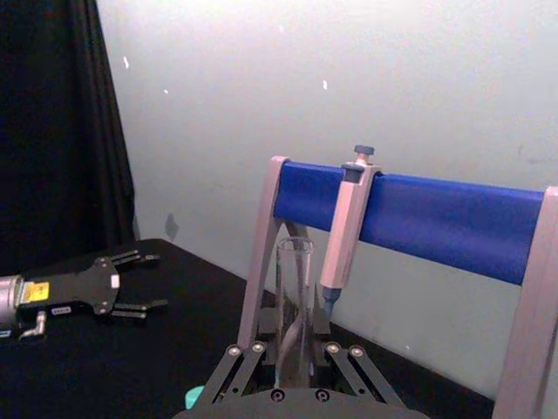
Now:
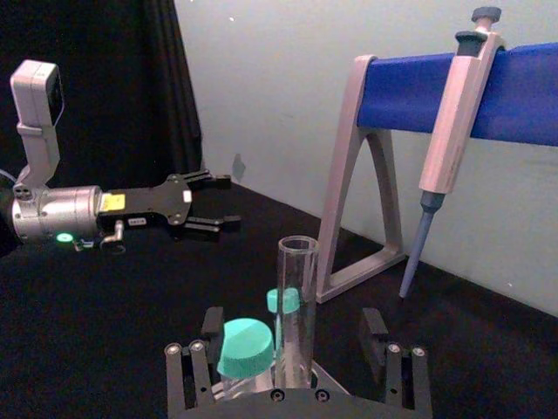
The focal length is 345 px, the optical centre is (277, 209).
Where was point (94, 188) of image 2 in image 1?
[15, 279]
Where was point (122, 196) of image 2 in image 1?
[46, 285]
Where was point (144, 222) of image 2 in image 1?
[68, 310]
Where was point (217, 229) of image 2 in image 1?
[144, 315]
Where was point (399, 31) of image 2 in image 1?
[311, 129]
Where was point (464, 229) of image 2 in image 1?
[370, 298]
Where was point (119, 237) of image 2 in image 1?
[41, 330]
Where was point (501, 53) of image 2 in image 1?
[377, 178]
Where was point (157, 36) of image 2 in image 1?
[90, 97]
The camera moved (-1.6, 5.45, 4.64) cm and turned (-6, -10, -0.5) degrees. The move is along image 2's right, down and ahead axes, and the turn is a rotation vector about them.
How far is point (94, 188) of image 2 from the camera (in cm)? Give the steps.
In image 1: (15, 279)
Lens distortion: small
Corrected for the turn = (15, 279) rotated by (6, 10, 0.5) degrees = (102, 235)
Disparity in y = 235 - 188 = 47 px
Pixels from centre = 235 - 209 = 26 px
Depth = (focal length · move down - pixels from centre · move ahead) / disparity = (345 · 5.45 - 26 · 4.64) / 47 = (1880.25 - 120.64) / 47 = 1759.61 / 47 = 37.4 cm
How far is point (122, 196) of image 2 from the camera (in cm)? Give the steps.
In image 1: (46, 285)
Lens distortion: small
Corrected for the turn = (46, 285) rotated by (6, 10, 0.5) degrees = (127, 241)
Disparity in y = 241 - 196 = 45 px
Pixels from centre = 241 - 209 = 32 px
Depth = (focal length · move down - pixels from centre · move ahead) / disparity = (345 · 5.45 - 32 · 4.64) / 45 = (1880.25 - 148.48) / 45 = 1731.77 / 45 = 38.5 cm
